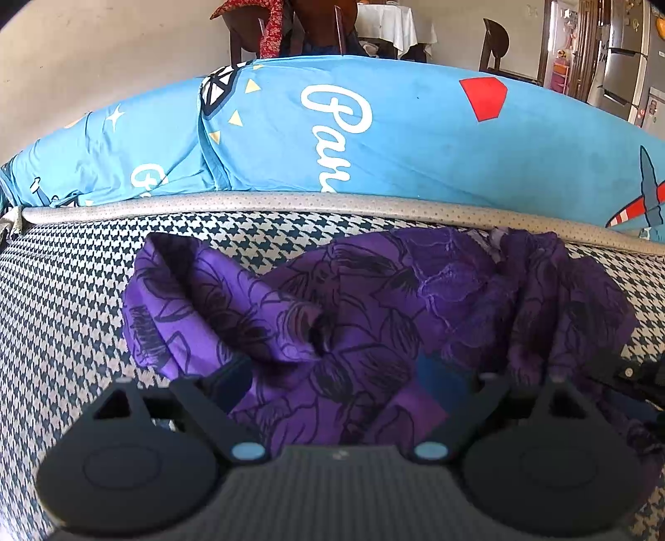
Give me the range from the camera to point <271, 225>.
I'd estimate 34.3 cm.
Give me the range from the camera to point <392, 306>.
I'd estimate 24.5 cm.
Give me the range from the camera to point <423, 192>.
I'd estimate 35.1 cm.
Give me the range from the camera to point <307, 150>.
I'd estimate 34.3 cm.
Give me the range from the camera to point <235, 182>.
I'd estimate 37.5 cm.
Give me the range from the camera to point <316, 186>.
I'd estimate 36.7 cm.
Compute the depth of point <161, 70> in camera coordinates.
It's roughly 106.3 cm from the lens.
